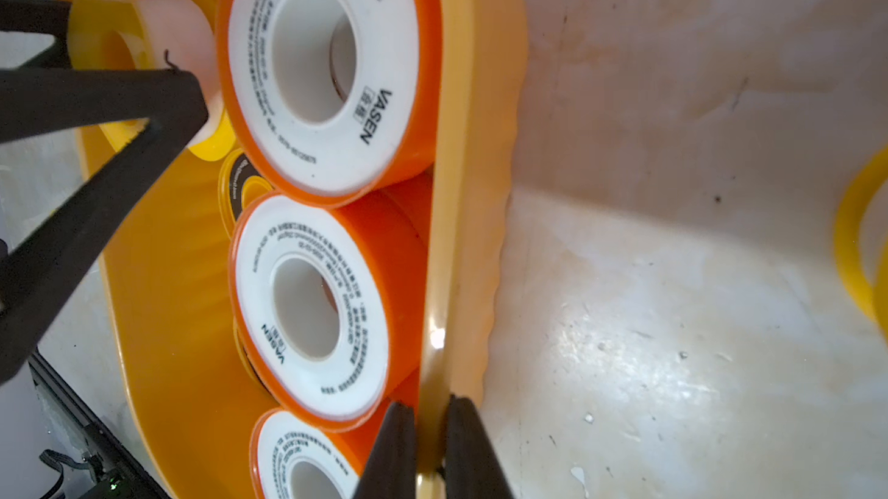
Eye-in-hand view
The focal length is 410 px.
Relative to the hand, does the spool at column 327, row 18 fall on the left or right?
Left.
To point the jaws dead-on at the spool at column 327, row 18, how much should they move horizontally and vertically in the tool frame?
Left by 3.0 centimetres and up by 7.7 centimetres.
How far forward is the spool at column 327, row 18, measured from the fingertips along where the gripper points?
6.0 centimetres.
